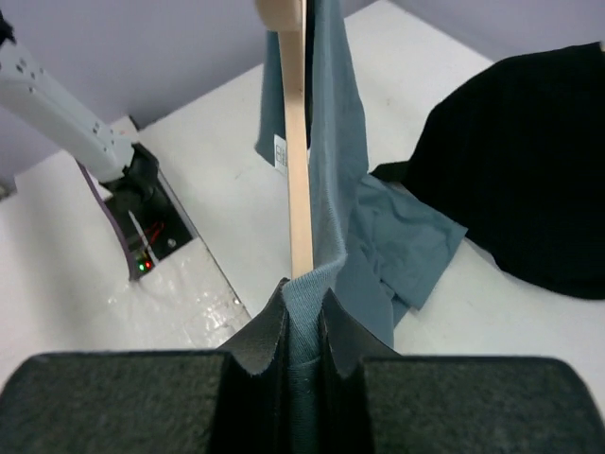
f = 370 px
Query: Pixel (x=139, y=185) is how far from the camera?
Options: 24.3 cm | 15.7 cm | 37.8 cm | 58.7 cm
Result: 58.7 cm
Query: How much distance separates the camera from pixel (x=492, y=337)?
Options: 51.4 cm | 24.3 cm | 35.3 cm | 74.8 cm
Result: 51.4 cm
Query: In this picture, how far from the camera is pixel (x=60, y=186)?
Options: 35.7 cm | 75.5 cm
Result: 75.5 cm
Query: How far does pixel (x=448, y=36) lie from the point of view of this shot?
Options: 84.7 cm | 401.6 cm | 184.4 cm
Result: 84.7 cm
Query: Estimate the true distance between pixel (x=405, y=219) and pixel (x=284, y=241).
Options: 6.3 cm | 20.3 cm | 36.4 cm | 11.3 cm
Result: 20.3 cm
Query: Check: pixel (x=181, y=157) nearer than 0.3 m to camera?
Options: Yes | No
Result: No
